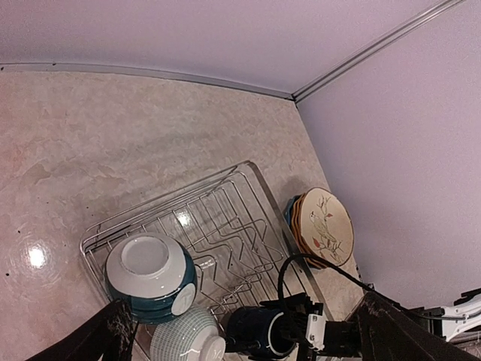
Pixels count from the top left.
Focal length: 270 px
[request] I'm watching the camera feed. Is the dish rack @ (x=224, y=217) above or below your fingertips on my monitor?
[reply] above
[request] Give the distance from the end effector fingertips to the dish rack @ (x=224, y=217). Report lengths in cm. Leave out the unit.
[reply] 41.2
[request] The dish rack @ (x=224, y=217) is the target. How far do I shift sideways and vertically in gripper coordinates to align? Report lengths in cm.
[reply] 3.2 to the left, 19.8 down
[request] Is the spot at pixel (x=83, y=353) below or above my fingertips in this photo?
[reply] below
